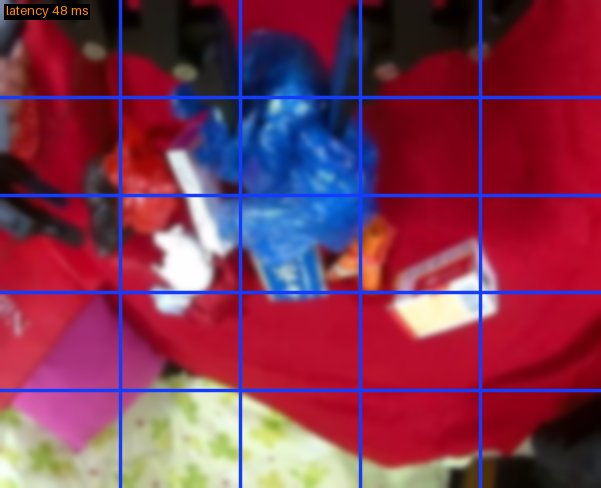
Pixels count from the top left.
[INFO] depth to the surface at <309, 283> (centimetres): 25.7
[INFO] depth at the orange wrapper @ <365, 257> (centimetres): 24.4
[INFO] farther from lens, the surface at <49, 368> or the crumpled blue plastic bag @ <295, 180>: surface at <49, 368>
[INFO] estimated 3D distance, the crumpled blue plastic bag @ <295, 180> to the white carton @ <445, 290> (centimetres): 15.1
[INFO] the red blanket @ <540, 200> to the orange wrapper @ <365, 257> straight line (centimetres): 15.2
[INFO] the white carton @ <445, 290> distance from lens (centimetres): 20.7
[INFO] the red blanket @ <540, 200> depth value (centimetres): 18.2
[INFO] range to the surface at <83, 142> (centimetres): 26.2
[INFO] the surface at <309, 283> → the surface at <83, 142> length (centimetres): 28.1
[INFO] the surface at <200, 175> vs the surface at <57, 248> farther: surface at <57, 248>
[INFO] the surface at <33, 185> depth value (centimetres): 20.9
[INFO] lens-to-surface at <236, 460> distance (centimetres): 71.7
